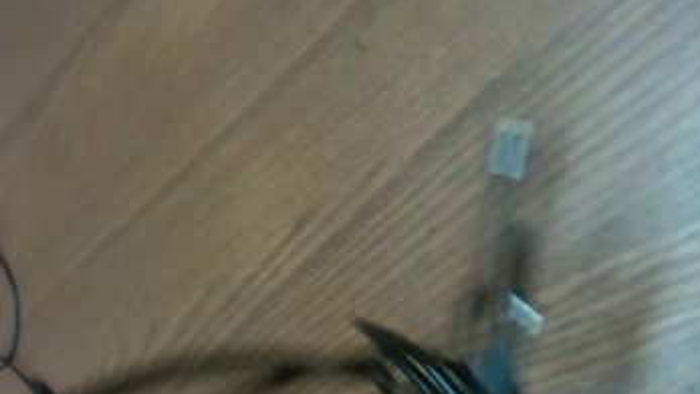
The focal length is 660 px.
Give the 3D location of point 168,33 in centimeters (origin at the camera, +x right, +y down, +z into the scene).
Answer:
(-13.9, -12.6, 53.9)

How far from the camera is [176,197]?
0.53 metres

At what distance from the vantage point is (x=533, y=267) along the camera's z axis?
1.152 ft

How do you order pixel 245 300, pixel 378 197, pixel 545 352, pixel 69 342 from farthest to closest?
pixel 69 342, pixel 245 300, pixel 378 197, pixel 545 352

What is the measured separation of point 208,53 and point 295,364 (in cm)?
23.8

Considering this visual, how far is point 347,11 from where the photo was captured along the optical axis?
1.422ft

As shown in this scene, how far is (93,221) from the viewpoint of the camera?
0.60 metres

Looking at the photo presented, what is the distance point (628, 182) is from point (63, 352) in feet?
1.73

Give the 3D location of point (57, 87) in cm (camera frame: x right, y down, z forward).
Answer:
(-26.3, -9.7, 63.0)

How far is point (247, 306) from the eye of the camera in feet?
1.58

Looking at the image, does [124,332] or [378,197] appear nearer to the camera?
[378,197]

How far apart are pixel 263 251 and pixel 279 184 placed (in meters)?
0.05

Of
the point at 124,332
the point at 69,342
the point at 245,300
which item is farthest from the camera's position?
the point at 69,342

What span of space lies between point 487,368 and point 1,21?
46.7cm

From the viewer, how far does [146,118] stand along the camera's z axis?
553 mm

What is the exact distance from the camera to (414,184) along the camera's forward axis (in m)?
0.40

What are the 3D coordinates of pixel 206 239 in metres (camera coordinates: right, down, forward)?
(-0.107, 0.033, 0.509)

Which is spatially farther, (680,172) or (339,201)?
(339,201)

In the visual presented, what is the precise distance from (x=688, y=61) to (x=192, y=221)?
36.3 cm

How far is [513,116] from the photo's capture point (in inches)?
14.25

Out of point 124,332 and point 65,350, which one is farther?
point 65,350

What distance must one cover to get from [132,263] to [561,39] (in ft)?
1.28

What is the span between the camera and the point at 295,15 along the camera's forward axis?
0.46m
